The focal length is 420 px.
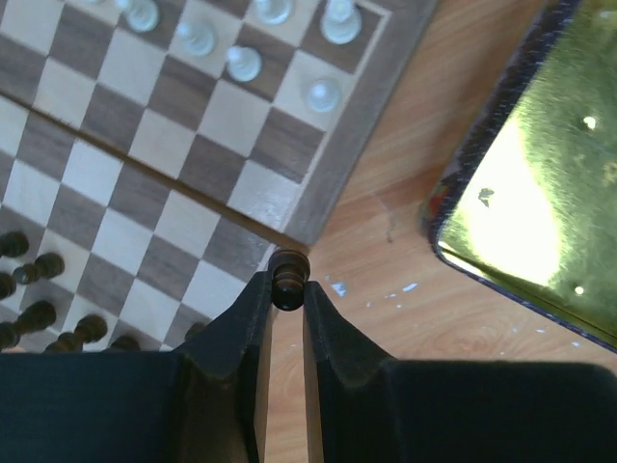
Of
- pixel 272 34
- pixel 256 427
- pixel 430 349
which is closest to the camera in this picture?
pixel 256 427

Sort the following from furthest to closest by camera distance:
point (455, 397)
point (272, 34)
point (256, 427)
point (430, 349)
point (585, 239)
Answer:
point (430, 349), point (585, 239), point (272, 34), point (256, 427), point (455, 397)

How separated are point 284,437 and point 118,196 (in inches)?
7.46

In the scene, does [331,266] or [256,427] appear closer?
[256,427]

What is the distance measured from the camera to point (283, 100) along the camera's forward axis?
0.691 feet

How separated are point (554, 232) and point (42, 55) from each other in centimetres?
29.5

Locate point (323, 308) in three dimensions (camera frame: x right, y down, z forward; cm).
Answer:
(0.4, 2.0, 11.0)

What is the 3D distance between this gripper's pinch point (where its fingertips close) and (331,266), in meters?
0.105

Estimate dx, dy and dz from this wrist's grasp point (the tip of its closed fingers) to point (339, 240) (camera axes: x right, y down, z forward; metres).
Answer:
(0.026, -0.015, 0.099)

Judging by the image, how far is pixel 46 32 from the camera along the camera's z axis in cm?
21.5

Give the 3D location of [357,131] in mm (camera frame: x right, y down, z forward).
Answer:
(24, -50, 210)

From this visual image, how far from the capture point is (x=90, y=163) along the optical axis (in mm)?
226

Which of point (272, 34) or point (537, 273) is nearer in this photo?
point (272, 34)

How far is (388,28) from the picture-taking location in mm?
200

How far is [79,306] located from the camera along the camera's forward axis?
0.807 feet

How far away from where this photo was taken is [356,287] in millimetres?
253

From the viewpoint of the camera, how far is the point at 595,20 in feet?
0.691

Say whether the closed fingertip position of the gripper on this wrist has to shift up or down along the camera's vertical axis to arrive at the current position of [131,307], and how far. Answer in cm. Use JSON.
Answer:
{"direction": "down", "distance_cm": 2.5}

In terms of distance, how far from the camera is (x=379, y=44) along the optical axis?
20.2 centimetres

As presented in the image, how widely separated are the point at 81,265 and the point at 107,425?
24.2 centimetres

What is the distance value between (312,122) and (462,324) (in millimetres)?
147

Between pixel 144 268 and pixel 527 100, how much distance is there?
228 millimetres

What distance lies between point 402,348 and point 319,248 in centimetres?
8.1

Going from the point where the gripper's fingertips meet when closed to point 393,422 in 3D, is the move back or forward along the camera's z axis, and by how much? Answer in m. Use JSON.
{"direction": "back", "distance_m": 0.115}

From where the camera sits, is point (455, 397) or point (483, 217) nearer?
point (455, 397)

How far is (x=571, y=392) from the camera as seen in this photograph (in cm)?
3.3

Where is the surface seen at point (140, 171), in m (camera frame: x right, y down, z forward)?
(-0.092, -0.033, 0.224)
